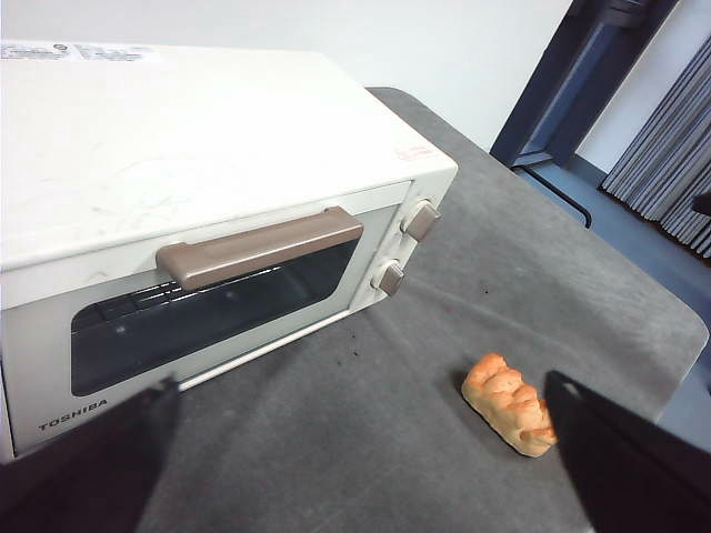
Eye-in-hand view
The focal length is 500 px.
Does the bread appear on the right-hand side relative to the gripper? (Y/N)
Y
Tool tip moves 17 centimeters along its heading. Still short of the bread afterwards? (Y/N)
Y
